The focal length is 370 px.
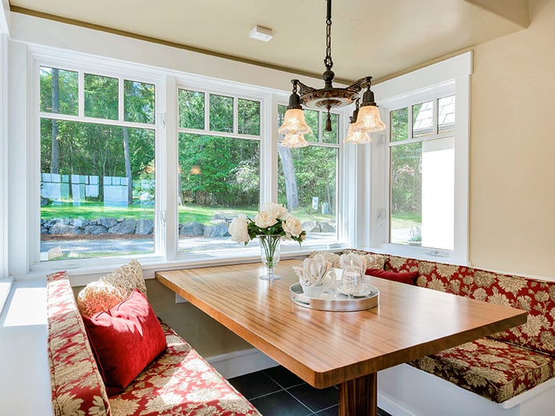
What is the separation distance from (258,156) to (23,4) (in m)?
1.83

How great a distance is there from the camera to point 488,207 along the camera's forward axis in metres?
2.60

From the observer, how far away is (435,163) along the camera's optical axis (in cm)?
301

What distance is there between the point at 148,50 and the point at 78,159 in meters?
0.88

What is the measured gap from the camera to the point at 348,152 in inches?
143

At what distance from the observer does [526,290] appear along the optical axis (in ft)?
6.84

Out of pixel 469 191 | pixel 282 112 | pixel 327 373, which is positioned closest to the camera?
pixel 327 373

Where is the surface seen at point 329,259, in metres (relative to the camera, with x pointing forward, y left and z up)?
(2.93, -0.41, -0.41)

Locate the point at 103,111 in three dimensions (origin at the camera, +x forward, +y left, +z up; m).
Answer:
(2.49, 1.18, 0.66)

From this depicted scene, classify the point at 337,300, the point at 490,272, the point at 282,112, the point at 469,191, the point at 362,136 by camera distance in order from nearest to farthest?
1. the point at 337,300
2. the point at 362,136
3. the point at 490,272
4. the point at 469,191
5. the point at 282,112

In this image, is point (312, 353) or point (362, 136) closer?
point (312, 353)

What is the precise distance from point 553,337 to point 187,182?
246 cm

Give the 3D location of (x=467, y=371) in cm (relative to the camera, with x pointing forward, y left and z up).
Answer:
(183, -93, -81)

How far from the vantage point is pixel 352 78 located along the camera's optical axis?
3.46 meters

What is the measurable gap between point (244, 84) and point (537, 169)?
212 centimetres

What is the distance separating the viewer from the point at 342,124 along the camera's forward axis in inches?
143

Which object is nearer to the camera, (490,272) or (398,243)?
(490,272)

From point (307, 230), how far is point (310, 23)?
176 cm

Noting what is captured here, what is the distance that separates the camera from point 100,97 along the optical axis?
8.17ft

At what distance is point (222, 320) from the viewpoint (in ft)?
5.21

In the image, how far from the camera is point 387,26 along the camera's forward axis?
2358 mm

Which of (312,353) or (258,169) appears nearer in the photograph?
(312,353)

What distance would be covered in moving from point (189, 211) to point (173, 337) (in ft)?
3.30
